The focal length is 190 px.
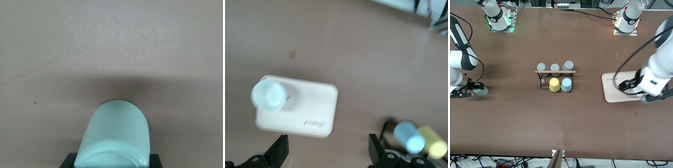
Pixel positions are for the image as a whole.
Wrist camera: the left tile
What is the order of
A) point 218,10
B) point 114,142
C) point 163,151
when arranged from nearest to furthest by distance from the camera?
point 114,142, point 218,10, point 163,151

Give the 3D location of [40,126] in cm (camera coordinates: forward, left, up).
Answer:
(21.3, 8.0, -4.9)

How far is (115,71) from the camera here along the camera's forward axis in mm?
198

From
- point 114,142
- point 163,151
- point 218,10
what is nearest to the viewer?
point 114,142

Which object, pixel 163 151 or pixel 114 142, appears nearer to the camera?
pixel 114 142

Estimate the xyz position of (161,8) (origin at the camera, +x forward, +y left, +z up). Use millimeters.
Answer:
(187, -51, 76)

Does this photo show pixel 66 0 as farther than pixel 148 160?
Yes

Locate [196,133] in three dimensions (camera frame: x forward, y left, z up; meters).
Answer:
(0.196, -0.095, -0.055)

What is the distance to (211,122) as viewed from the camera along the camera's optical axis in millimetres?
194

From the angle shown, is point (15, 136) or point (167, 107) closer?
point (167, 107)

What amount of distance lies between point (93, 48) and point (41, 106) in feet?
0.279

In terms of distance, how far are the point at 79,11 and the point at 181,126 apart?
16.3cm

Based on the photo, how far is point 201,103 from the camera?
193mm

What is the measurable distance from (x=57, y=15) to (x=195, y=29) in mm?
141

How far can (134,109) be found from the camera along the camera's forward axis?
19.1 centimetres

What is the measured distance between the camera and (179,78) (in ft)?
0.631

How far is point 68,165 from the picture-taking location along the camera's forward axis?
0.440 ft

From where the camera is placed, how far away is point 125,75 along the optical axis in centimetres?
19.8

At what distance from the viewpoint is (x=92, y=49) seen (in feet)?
0.650

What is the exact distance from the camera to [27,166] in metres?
0.220

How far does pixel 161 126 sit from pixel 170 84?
0.048 m

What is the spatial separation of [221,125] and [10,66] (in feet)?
0.783

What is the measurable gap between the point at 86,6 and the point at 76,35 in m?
0.031
